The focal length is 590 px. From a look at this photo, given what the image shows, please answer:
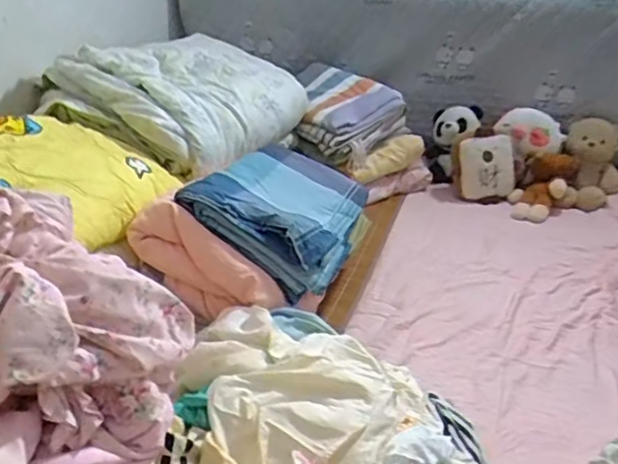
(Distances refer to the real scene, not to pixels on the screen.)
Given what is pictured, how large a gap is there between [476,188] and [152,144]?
967mm

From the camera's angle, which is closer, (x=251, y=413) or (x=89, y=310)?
(x=89, y=310)

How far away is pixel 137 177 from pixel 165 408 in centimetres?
50.9

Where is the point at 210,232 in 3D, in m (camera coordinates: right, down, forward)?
(-0.163, 0.001, 0.976)

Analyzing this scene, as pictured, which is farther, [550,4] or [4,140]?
[550,4]

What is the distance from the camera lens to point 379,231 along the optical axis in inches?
55.66

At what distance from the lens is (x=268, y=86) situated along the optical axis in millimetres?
1404

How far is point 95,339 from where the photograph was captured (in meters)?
0.62

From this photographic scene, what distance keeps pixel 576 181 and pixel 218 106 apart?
3.455ft

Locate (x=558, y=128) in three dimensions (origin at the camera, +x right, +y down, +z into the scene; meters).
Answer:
(0.757, -0.312, 1.795)

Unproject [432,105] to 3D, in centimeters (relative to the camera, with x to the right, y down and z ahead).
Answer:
(41.9, -42.6, 200.3)

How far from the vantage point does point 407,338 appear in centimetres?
112.3

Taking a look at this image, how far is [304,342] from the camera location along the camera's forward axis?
863 mm

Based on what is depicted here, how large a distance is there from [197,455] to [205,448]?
0.01 metres

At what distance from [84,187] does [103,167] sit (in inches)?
3.31

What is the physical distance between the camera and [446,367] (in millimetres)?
1036

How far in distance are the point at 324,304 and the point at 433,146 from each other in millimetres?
839

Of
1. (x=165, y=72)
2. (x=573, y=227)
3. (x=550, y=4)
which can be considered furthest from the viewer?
(x=550, y=4)

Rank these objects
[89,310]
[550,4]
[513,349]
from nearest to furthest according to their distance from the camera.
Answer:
[89,310] < [513,349] < [550,4]

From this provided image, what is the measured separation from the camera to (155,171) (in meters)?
1.13

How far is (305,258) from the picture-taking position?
988 millimetres

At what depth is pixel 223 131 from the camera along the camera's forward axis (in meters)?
1.28

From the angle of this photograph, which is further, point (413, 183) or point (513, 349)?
point (413, 183)
